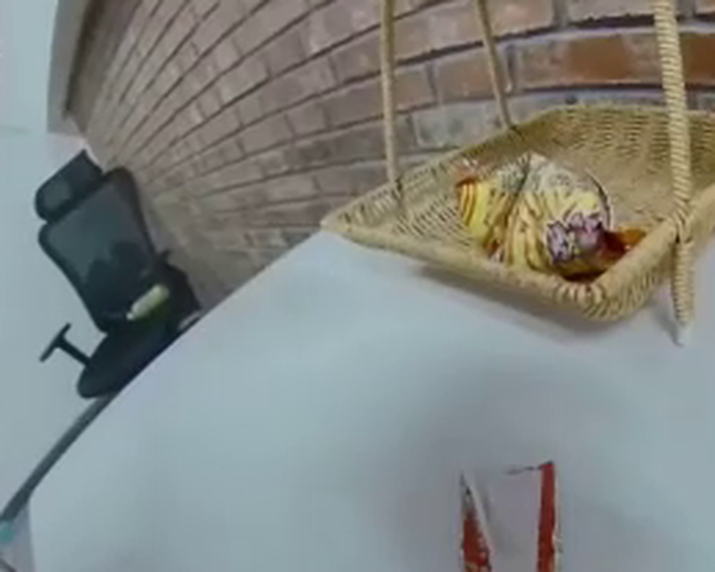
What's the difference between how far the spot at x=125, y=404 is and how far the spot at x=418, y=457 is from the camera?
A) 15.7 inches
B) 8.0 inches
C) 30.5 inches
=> B) 8.0 inches
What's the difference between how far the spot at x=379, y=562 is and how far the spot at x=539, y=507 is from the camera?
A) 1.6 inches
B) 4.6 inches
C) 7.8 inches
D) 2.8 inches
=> A) 1.6 inches
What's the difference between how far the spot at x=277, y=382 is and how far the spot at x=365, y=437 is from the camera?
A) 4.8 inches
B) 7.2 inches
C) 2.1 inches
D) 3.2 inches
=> D) 3.2 inches
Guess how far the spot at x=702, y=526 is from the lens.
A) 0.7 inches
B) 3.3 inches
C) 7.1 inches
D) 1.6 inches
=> B) 3.3 inches
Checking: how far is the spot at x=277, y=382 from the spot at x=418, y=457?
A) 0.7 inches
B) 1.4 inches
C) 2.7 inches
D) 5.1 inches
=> D) 5.1 inches
